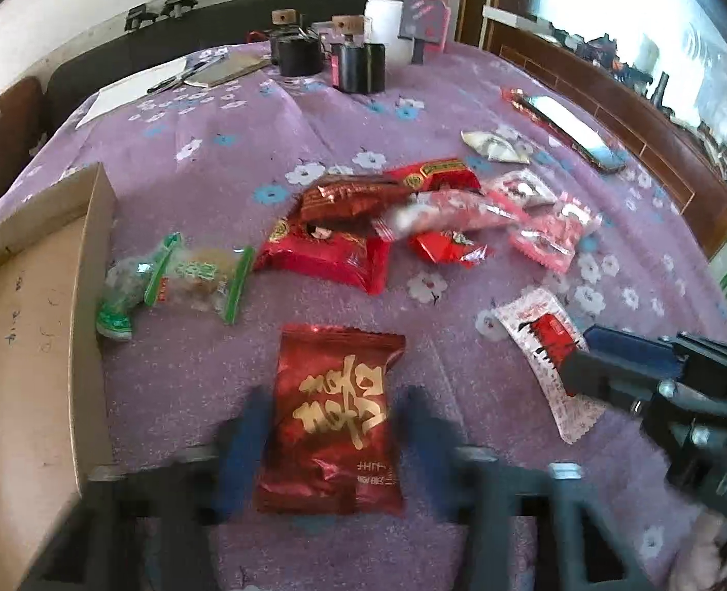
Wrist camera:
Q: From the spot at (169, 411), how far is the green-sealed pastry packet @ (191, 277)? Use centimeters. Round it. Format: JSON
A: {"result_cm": 6}
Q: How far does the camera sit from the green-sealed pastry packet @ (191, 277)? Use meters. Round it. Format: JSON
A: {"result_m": 0.13}
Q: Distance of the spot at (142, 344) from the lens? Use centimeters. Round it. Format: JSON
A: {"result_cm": 12}
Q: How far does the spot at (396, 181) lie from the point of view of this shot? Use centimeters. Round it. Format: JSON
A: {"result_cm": 16}
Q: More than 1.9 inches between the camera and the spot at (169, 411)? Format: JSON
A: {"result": true}
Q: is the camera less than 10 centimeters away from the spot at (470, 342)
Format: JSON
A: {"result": false}
